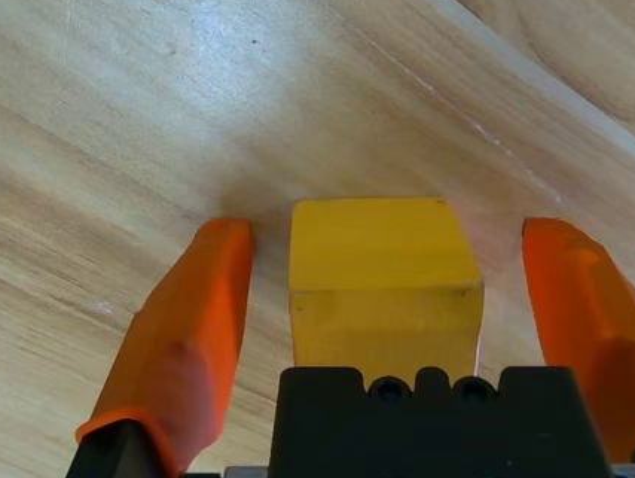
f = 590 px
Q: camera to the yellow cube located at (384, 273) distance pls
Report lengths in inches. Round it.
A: 5
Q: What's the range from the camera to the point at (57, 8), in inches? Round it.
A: 5
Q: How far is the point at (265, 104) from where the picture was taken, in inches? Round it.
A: 5
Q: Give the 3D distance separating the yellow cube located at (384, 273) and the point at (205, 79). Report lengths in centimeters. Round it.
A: 6
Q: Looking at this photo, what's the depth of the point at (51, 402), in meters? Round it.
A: 0.18
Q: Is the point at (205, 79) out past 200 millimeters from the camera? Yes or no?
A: No
